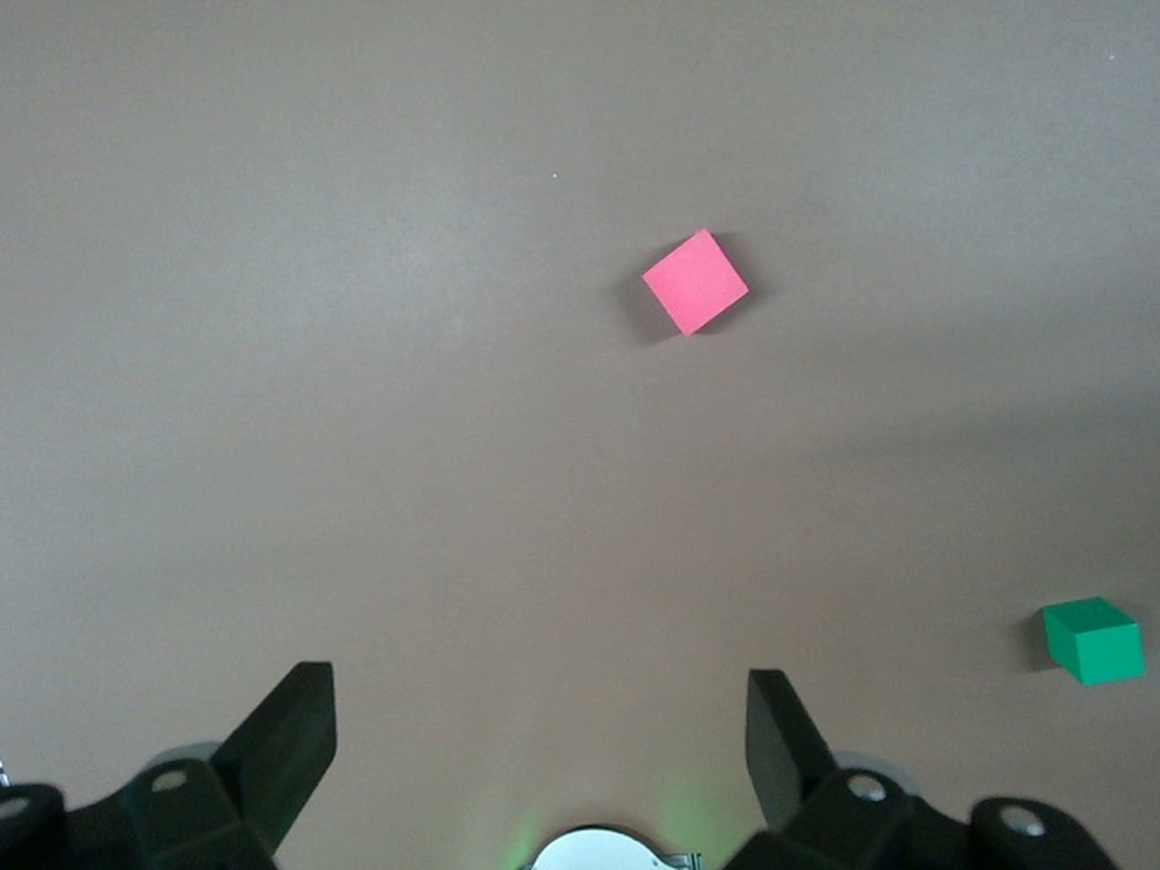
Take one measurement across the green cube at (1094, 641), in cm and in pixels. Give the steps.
Physical size ~ 7.0 cm
Opposite edges: (1088, 598), (1101, 682)
Size in pixels = sqrt((1101 - 1088)**2 + (682 - 598)**2) = 85 px
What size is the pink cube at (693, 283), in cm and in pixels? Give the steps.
Physical size ~ 5.9 cm
Opposite edges: (664, 305), (727, 259)
Size in pixels = sqrt((727 - 664)**2 + (305 - 259)**2) = 78 px
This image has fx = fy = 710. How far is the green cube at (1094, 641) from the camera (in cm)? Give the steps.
Distance from the camera = focal length * physical size / size in pixels = 710 * 7.0 / 85 = 58.5 cm
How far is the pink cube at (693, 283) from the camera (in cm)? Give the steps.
Distance from the camera = focal length * physical size / size in pixels = 710 * 5.9 / 78 = 53.7 cm
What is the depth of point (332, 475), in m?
0.664
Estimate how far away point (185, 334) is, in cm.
64.8
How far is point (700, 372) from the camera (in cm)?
61.0
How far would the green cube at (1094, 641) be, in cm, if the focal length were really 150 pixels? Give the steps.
Distance from the camera = focal length * physical size / size in pixels = 150 * 7.0 / 85 = 12.4 cm
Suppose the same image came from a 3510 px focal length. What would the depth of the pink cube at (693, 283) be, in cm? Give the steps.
Distance from the camera = focal length * physical size / size in pixels = 3510 * 5.9 / 78 = 265.5 cm
